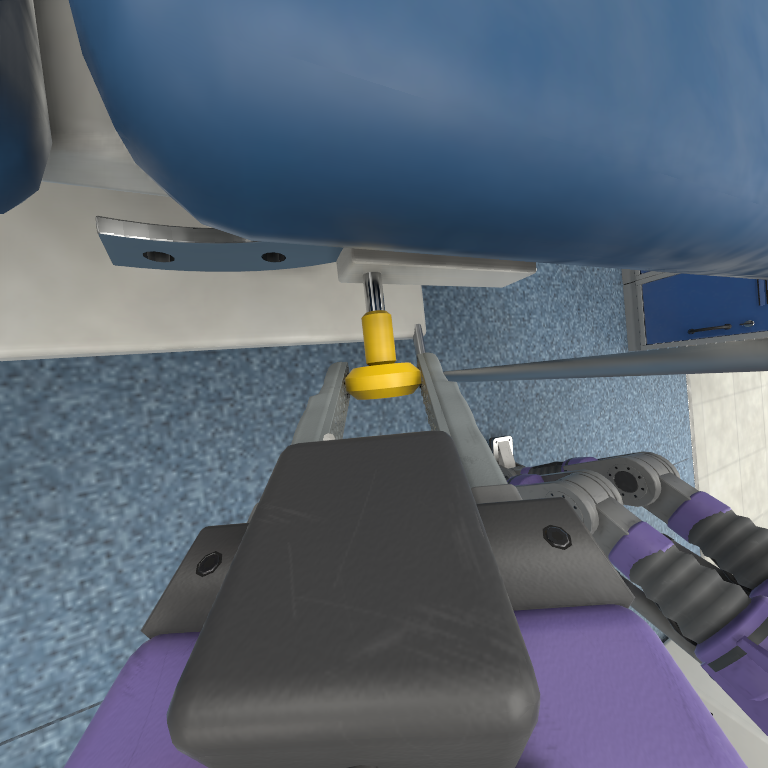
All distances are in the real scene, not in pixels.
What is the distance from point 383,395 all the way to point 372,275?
0.062 metres

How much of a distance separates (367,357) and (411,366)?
0.023 meters

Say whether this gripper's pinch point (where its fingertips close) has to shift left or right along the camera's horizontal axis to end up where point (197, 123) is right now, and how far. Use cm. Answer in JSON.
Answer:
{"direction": "left", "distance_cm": 3.5}

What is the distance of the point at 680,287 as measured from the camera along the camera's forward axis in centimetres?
108.6

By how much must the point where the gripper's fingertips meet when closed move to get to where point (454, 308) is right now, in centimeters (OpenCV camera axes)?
(22.8, -23.5, 74.2)

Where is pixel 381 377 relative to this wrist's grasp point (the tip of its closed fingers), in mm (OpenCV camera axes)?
(-1, 5, -38)

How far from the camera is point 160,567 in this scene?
1.982ft

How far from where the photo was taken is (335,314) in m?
0.649

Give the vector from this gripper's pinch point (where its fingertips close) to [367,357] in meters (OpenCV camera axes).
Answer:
(-0.008, -0.006, -0.023)

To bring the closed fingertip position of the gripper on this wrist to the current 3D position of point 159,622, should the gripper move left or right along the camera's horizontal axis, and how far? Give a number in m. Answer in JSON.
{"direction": "left", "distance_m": 0.038}

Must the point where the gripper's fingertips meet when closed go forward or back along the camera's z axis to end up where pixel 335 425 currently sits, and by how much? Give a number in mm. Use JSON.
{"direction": "back", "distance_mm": 51}

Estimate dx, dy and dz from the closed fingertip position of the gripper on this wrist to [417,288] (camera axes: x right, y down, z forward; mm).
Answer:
(87, -240, 564)

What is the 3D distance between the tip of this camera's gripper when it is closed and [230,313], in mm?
520

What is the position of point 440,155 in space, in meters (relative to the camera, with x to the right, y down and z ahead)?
(0.014, -0.056, 0.070)

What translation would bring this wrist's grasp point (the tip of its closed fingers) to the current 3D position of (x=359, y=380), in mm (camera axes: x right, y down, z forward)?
(-11, 6, -35)

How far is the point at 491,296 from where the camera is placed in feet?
3.184

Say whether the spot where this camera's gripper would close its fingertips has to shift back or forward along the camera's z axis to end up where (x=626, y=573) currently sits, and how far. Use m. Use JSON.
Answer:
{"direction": "forward", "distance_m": 0.275}

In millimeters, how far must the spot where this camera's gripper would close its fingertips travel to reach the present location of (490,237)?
90

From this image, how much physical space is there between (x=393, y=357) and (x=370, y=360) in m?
0.012

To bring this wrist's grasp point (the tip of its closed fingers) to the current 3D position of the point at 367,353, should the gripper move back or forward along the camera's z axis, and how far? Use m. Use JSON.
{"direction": "back", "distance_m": 0.023}
